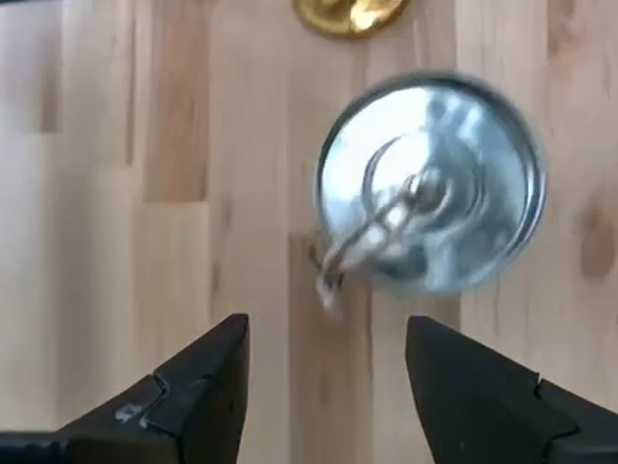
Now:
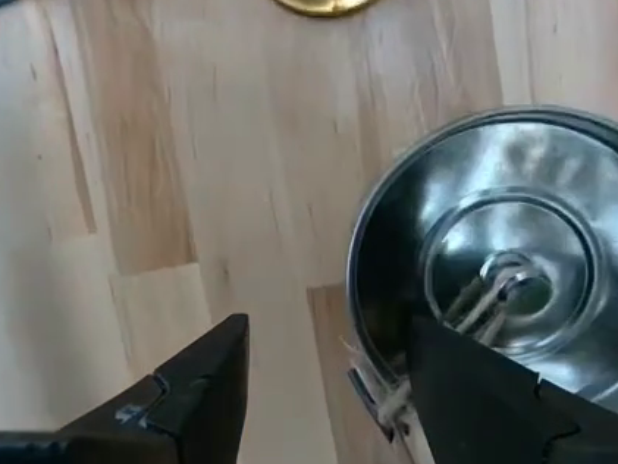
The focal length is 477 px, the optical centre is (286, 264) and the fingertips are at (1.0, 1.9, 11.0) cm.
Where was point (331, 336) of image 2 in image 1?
[302, 281]
